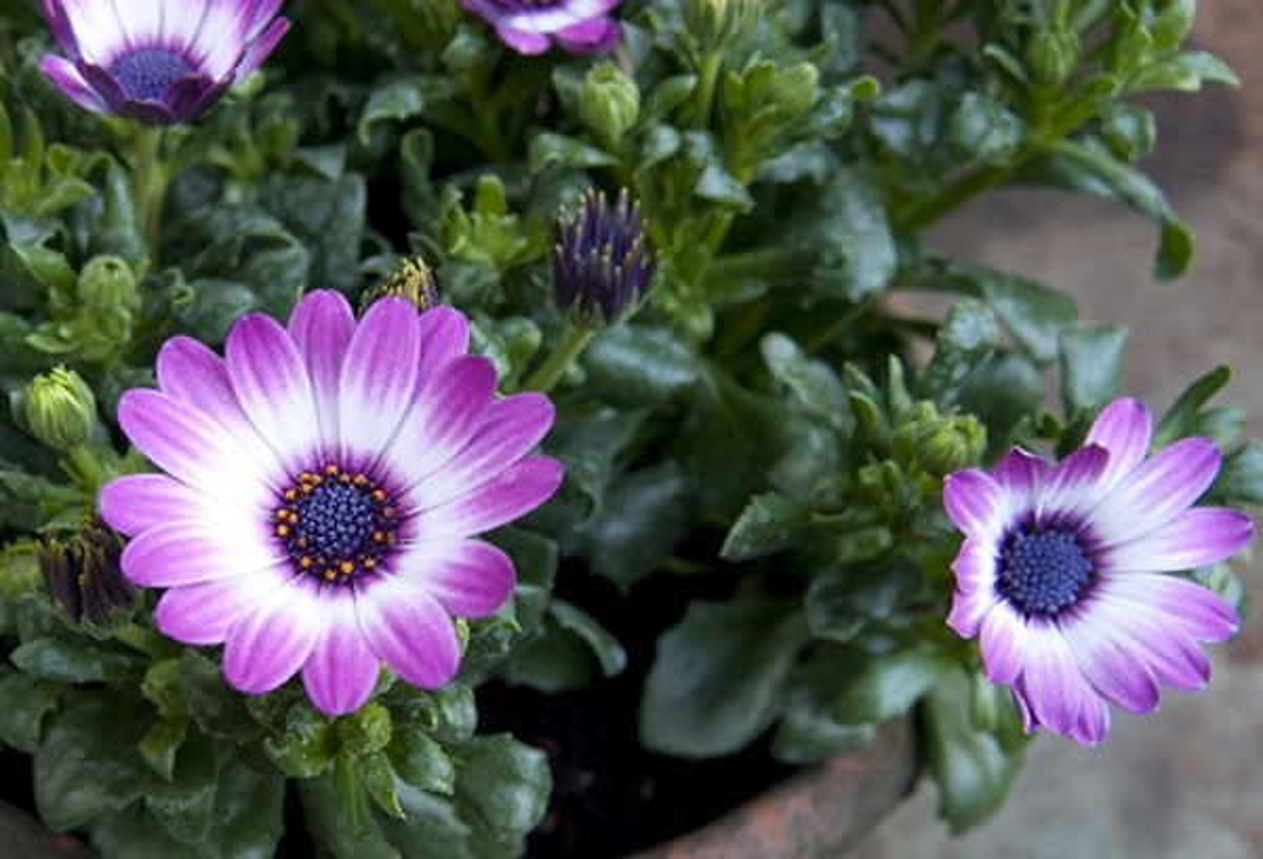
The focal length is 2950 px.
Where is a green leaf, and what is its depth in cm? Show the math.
Position in the image: (720, 676)
Endpoints: (653, 750), (790, 601)
Size in the image = √((790 − 653)² + (750 − 601)²) = 202 px
Real size ≈ 3.2 cm
Distance from the camera = focal length × real size ÷ size in the image = 2950 × 3.2 ÷ 202 = 46.7 cm
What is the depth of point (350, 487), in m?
0.371
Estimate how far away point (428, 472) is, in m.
0.363
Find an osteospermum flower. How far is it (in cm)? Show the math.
Position in the image: (329, 495)
Endpoints: (123, 563), (552, 415)
Size in the image = √((552 − 123)² + (563 − 415)²) = 454 px
Real size ≈ 5.5 cm
Distance from the camera = focal length × real size ÷ size in the image = 2950 × 5.5 ÷ 454 = 35.7 cm
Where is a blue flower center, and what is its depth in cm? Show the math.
Position in the image: (335, 525)
Endpoints: (276, 510), (394, 540)
Size in the image = √((394 − 276)² + (540 − 510)²) = 122 px
Real size ≈ 1.5 cm
Distance from the camera = focal length × real size ÷ size in the image = 2950 × 1.5 ÷ 122 = 36.3 cm
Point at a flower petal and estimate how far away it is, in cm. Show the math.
Position in the image: (377, 380)
Endpoints: (348, 466), (398, 300)
Size in the image = √((398 − 348)² + (466 − 300)²) = 173 px
Real size ≈ 2.1 cm
Distance from the camera = focal length × real size ÷ size in the image = 2950 × 2.1 ÷ 173 = 35.8 cm
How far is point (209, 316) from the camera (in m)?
0.414
